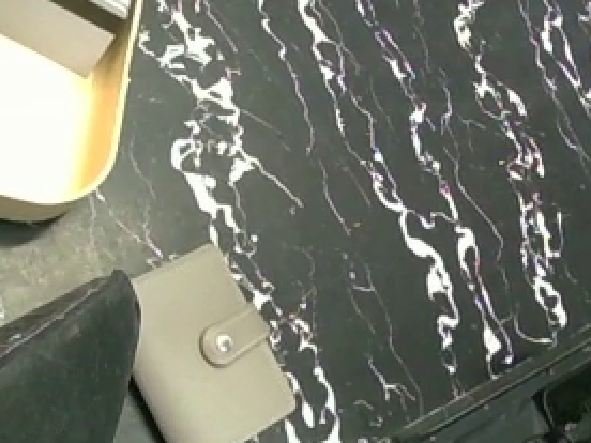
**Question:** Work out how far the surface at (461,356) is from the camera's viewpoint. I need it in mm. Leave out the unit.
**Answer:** 576

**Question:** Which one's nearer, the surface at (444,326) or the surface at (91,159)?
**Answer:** surface at (91,159)

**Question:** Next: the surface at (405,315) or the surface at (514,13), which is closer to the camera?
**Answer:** surface at (405,315)

